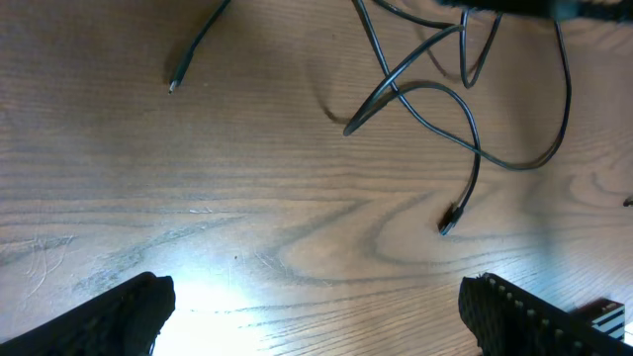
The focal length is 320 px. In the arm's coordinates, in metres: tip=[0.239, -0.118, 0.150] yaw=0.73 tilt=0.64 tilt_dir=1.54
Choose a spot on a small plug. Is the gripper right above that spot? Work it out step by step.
Small plug: pixel (451, 217)
Where the gripper would land: (217, 221)
Error right in the picture ≈ 0.245 m
Error up in the picture ≈ -0.008 m
Picture right, in the arm's axes = (cos(yaw), sin(yaw)) = (cos(0.73), sin(0.73)) = (0.745, 0.667)
Picture up, in the arm's axes = (-sin(yaw), cos(yaw)) = (-0.667, 0.745)
Move = error right * picture right + error up * picture up = 0.245 * (0.745, 0.667) + (-0.008) * (-0.667, 0.745) = (0.188, 0.157) m
New position = tip + move = (0.239, -0.118) + (0.188, 0.157) = (0.427, 0.039) m
Length of the move = sqrt(0.188^2 + 0.157^2) = 0.245 m
Lined up (within 0.02 m)? 0.245 >= 0.02, so no
